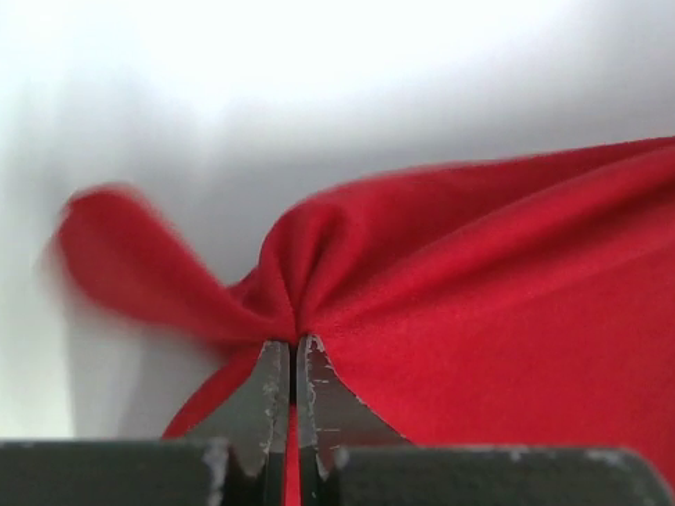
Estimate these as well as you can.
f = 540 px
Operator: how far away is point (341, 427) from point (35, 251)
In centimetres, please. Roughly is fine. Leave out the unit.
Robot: 20
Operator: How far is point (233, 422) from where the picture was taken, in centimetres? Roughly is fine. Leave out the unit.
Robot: 9
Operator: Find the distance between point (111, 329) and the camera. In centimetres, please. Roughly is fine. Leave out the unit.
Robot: 24
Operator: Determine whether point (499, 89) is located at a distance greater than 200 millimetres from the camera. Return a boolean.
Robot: True
